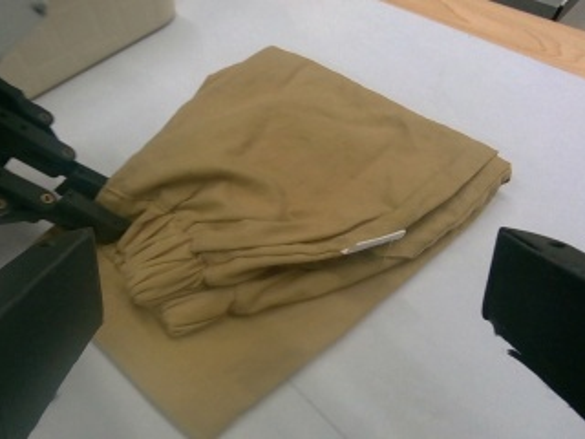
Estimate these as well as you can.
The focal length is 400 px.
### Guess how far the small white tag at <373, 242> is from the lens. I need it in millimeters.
189 mm

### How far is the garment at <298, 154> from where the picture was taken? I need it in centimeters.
23 cm

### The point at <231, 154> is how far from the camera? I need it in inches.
8 in

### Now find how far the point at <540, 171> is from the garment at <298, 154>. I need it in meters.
0.15 m

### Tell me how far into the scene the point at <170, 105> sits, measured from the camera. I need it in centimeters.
29 cm

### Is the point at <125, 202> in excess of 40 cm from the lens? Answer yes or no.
no

